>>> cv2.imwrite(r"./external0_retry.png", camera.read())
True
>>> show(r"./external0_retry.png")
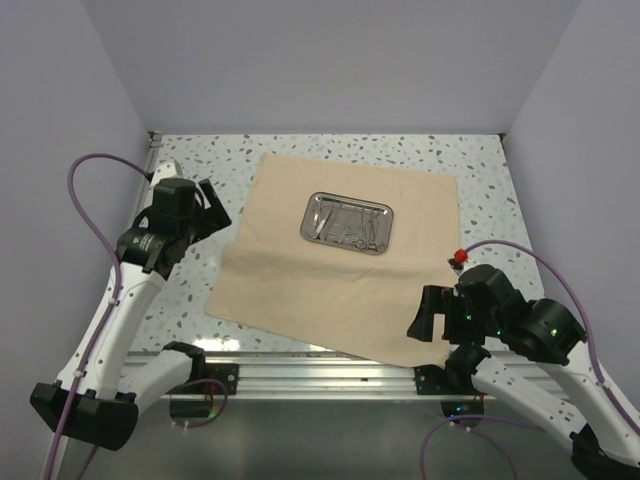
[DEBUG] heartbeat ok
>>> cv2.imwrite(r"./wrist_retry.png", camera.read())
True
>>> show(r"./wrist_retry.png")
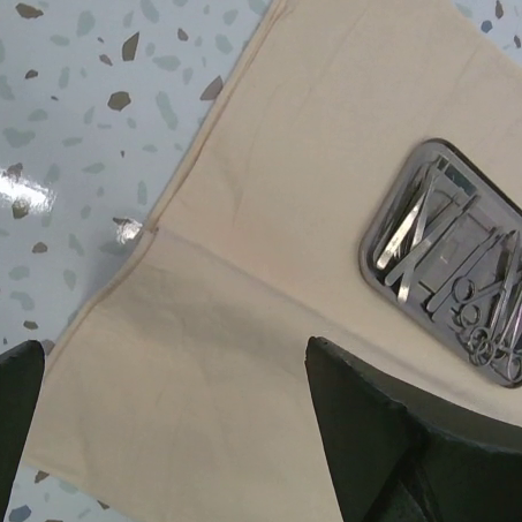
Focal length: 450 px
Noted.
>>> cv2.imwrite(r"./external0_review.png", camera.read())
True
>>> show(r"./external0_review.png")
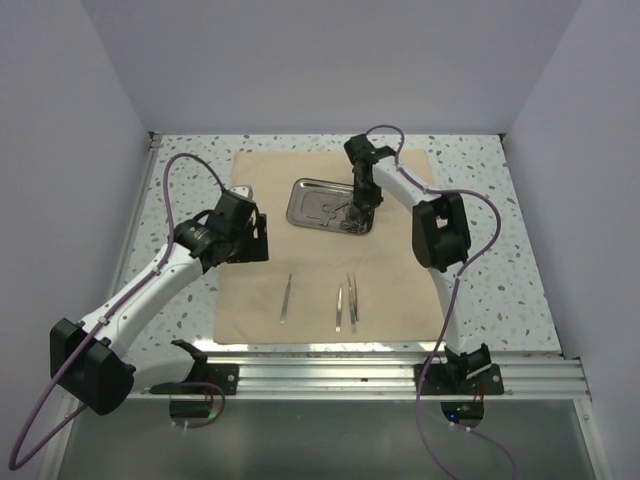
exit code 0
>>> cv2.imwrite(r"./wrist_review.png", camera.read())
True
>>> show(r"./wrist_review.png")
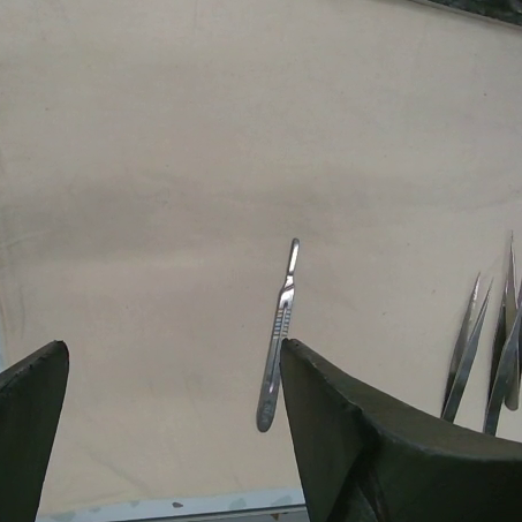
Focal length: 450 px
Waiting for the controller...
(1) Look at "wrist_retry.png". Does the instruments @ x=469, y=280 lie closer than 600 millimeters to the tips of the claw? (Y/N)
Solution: Y
